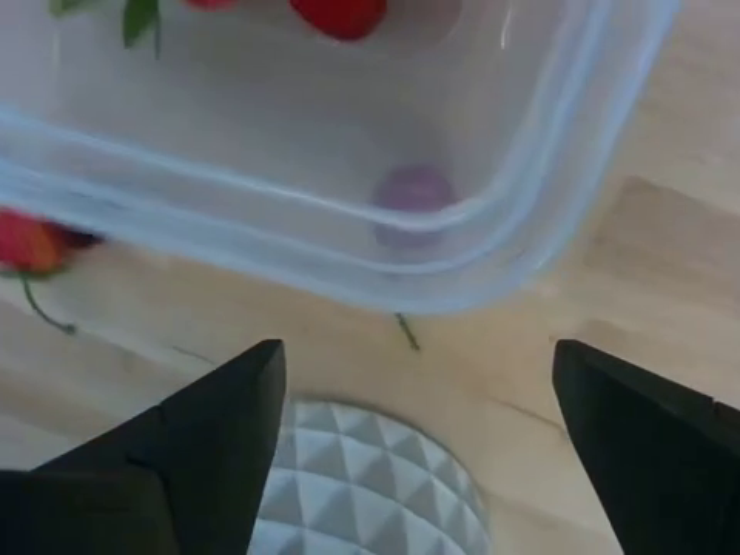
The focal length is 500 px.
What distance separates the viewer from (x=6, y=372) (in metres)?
0.23

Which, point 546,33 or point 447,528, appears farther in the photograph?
point 447,528

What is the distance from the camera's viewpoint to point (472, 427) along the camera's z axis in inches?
7.21

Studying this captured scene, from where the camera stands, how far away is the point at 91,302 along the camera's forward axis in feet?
0.65

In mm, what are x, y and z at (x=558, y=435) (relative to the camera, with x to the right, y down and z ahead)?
(67, 56, 176)

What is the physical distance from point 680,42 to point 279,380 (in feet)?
0.38

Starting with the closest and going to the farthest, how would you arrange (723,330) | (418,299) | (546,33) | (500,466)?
(418,299), (546,33), (723,330), (500,466)

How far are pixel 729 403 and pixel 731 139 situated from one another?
85 mm

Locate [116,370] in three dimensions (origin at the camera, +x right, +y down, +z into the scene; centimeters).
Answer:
(-10.7, 3.9, 21.5)

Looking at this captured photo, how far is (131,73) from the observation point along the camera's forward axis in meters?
0.14

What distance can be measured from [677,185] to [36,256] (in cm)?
19.8

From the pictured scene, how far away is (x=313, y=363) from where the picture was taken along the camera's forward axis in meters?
0.19

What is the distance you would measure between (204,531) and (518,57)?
116mm

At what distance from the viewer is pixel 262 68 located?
0.14 metres

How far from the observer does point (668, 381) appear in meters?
0.08

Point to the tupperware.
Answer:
(359,232)

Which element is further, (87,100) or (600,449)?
(87,100)

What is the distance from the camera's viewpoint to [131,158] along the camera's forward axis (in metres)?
0.16
